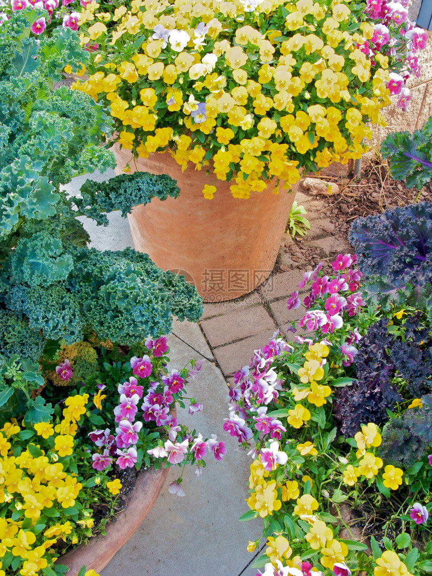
In this photo, of the small rock at (x=320, y=187) and the large ceramic planter at (x=208, y=228), the more distant one is the small rock.
In this photo, of the concrete paver at (x=236, y=325) and the frilly kale leaf at (x=123, y=193), the more distant one is the concrete paver.
In this photo, of pixel (x=3, y=290) and pixel (x=162, y=241), the more distant one is pixel (x=162, y=241).
